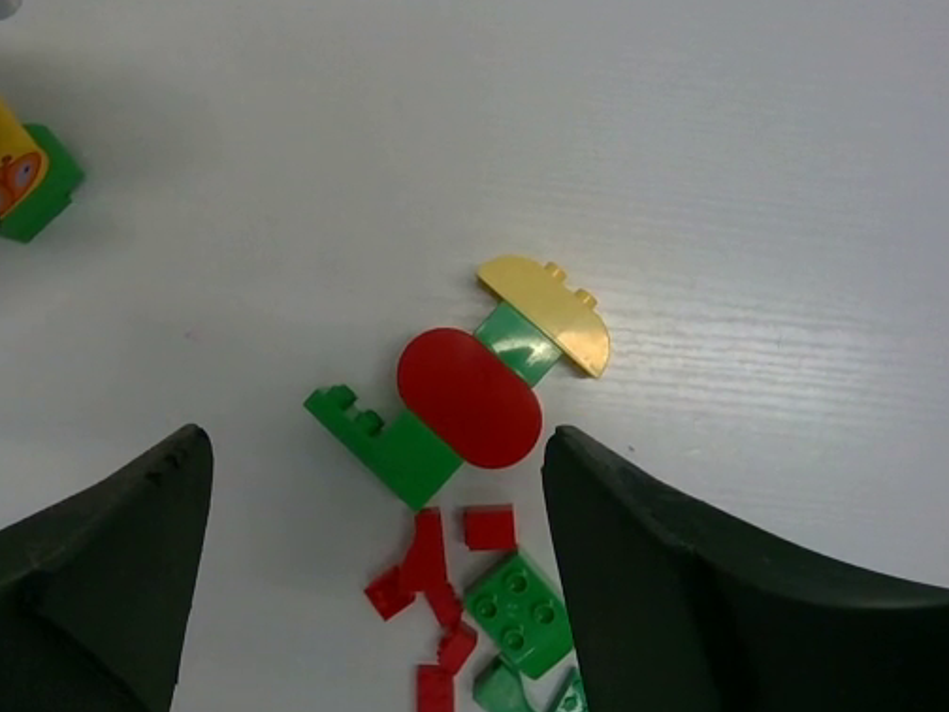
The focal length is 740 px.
If a perception system reported the green brick near (x=513, y=603)'s side relative to the gripper in the camera view with left and right swapped by a bug, which side would it report, left or right?
1. left 2. right
Answer: 1.
Sorting the green brick near (x=513, y=603) and the red oval lego near (x=454, y=383) by pixel row counted from the top, smallest first, which ends up first in the list: the green brick near (x=513, y=603) or the red oval lego near (x=454, y=383)?
1. the green brick 2. the red oval lego
Answer: 2.
